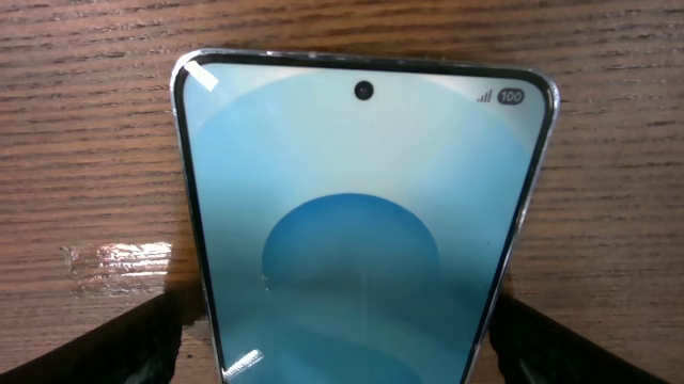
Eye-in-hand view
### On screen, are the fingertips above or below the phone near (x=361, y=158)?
below

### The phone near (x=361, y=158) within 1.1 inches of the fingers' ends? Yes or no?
no

